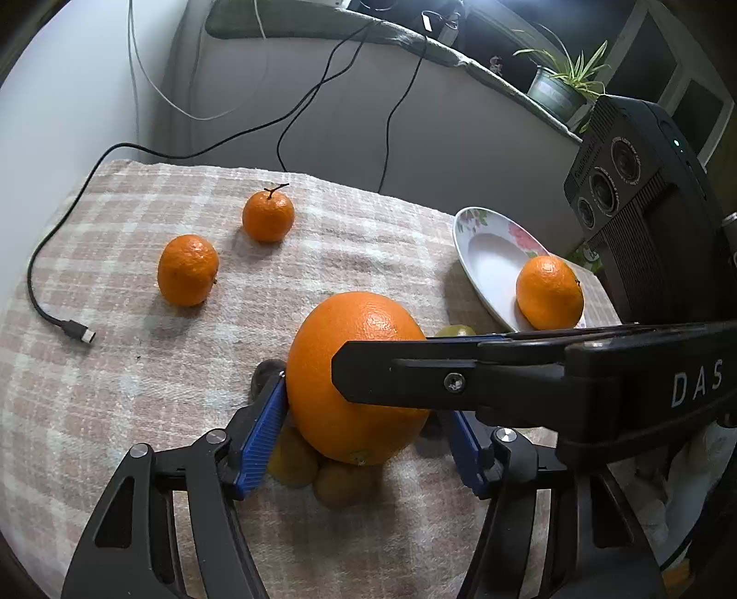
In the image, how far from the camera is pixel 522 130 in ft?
1.458

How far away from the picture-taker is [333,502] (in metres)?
0.104

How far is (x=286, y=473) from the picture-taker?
3.99 inches

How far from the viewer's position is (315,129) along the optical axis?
431 mm

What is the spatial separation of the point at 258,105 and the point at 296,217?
337mm

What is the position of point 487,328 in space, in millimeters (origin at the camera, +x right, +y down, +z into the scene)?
(101, 18, 217)

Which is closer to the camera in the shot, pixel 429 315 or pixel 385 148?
pixel 429 315

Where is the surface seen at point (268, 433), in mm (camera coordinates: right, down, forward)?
(-32, 43, 86)

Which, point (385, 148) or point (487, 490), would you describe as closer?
point (487, 490)

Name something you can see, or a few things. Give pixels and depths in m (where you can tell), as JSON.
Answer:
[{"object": "flowered plate", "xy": [488, 258], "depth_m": 0.266}, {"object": "dark grape", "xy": [267, 371]}, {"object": "potted plant", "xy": [560, 90]}, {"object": "large orange", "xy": [316, 368], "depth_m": 0.096}, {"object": "black USB cable", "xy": [78, 330]}]

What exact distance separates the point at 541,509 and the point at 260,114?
0.617 meters

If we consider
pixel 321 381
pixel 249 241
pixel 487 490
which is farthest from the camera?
pixel 249 241

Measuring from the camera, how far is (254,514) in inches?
3.69

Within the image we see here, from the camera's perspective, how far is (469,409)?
0.201ft

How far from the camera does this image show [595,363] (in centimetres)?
3.0

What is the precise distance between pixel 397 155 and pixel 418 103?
11.8 cm

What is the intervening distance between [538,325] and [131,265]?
317 millimetres

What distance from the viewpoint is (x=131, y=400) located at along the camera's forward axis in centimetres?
9.8
